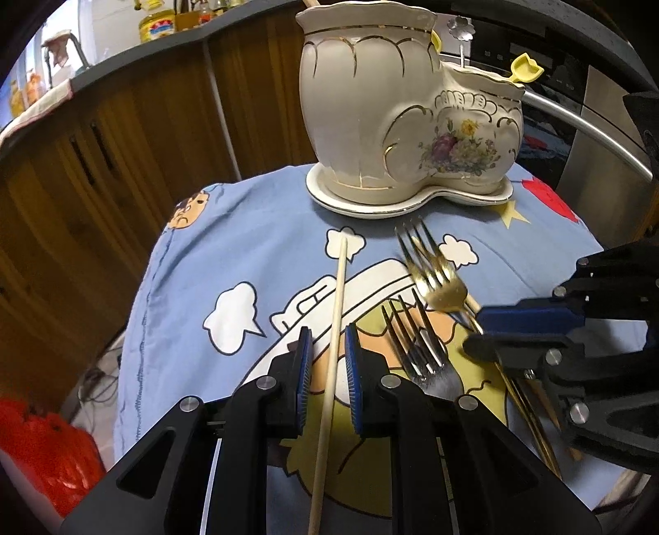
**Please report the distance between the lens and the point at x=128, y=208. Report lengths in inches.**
19.8 in

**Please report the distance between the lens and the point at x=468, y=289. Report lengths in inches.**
5.6 in

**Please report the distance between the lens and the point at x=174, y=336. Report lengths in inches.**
5.0 in

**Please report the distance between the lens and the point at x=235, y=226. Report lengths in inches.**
7.2 in

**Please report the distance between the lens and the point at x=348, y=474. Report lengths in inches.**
3.3 in

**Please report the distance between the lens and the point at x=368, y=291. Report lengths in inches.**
5.7 in

